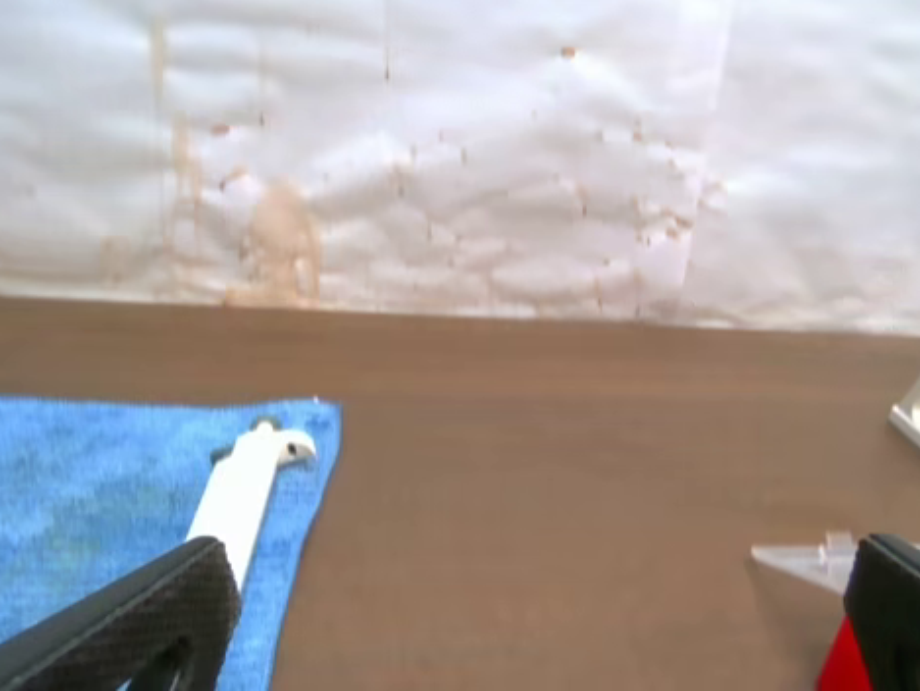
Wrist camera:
How far apart sideways are the gripper tips and the cloth at (57, 483), and in what direction? Roughly is fine. Tell me briefly.
Roughly 28cm left.
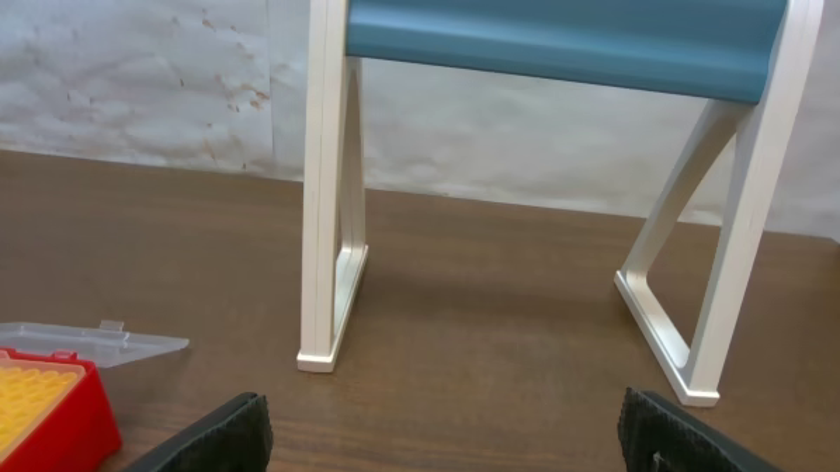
How far apart sideways are the gripper tips and the white leg at (332, 266), and in what direction? Roughly is fine. Tell me briefly.
Roughly 8cm left.
